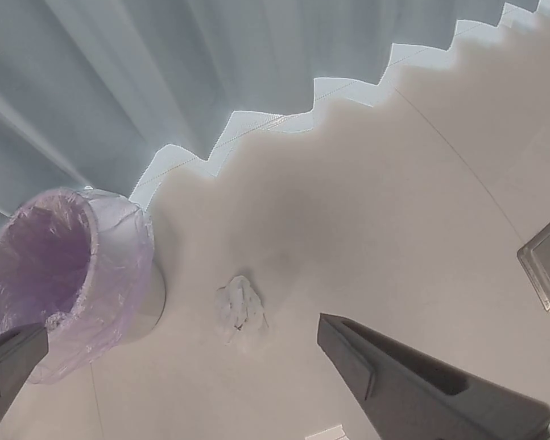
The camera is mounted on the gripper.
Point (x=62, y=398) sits 44.8 cm from the camera.
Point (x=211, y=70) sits 49.4 cm from the camera.
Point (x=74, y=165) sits 41.9 cm from the camera.
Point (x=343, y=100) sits 63.5 cm from the camera.
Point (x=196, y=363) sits 46.8 cm from the camera.
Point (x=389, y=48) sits 56.1 cm from the camera.
